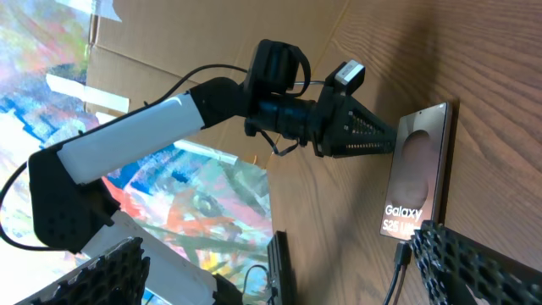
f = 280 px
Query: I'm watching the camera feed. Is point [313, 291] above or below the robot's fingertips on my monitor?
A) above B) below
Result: B)
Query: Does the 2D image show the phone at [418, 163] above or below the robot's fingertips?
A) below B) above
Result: B)
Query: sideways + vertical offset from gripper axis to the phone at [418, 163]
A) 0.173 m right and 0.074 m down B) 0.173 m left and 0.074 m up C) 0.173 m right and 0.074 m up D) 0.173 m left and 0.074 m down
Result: A)
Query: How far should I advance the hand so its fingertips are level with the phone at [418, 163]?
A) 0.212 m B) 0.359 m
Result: A)
